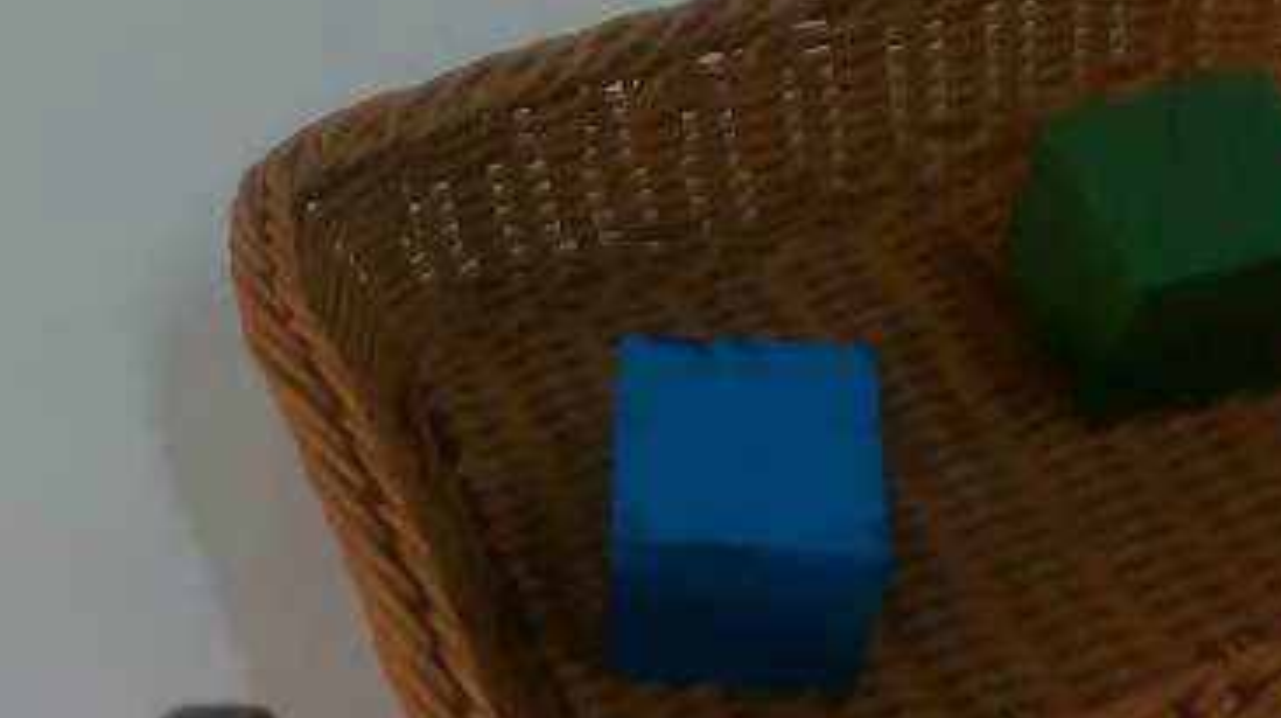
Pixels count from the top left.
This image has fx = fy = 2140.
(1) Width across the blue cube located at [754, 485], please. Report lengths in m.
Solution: 0.049 m.
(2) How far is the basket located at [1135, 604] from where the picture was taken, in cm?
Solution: 43.3 cm.
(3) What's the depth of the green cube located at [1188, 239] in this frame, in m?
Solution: 0.425 m.
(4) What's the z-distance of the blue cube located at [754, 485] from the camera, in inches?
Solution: 15.5 in.
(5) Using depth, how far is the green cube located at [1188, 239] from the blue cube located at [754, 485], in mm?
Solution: 106 mm.
